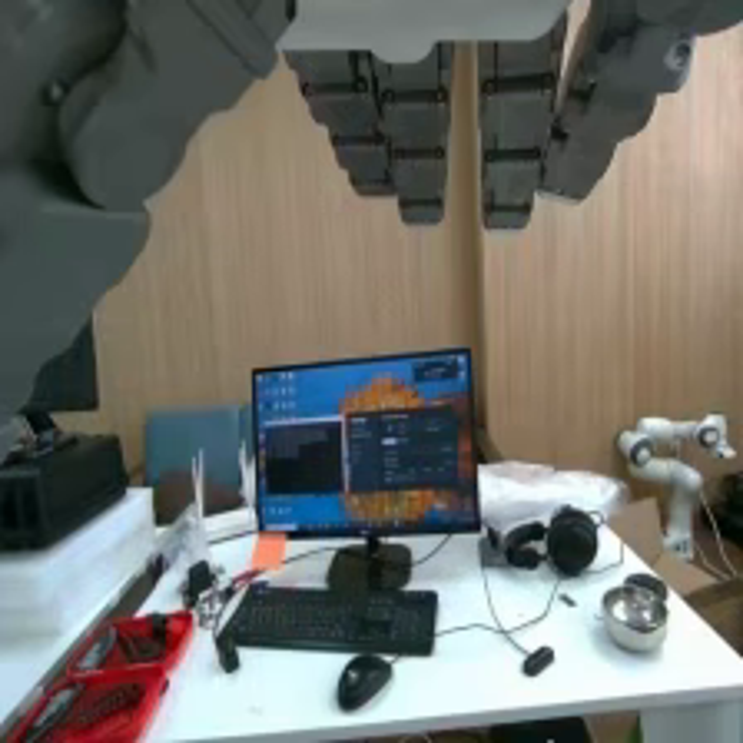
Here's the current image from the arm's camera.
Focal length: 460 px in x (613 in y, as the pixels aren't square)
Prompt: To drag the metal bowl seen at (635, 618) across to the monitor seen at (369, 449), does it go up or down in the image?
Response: up

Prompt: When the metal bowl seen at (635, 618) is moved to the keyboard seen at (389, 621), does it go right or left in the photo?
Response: left

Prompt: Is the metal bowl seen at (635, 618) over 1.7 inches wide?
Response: yep

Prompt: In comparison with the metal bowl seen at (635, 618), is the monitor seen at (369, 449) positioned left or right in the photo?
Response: left

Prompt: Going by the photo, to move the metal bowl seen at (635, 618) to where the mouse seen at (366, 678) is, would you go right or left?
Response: left

